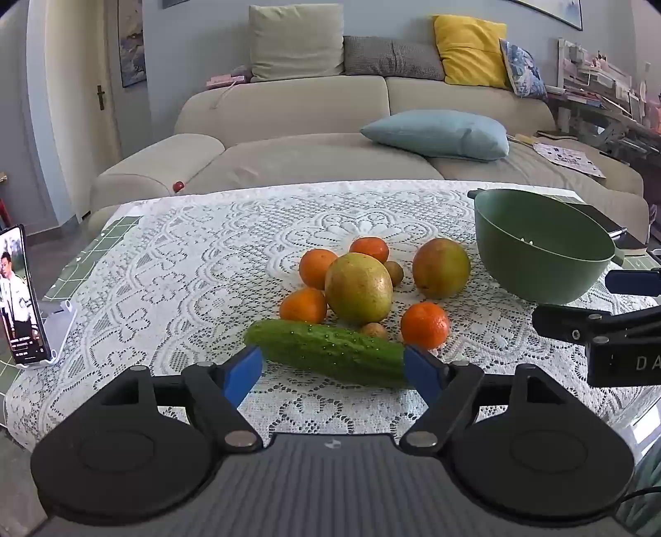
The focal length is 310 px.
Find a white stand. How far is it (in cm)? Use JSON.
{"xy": [67, 308], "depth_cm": 30.1}
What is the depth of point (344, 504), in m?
0.043
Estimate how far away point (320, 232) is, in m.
0.460
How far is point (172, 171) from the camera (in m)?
0.808
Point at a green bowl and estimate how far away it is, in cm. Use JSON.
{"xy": [570, 239], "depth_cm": 34.6}
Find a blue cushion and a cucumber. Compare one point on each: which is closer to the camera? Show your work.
Blue cushion: at (428, 133), depth: about 80.1 cm
Cucumber: at (350, 357), depth: about 22.4 cm
Depths: 22.4 < 80.1
Closer: cucumber
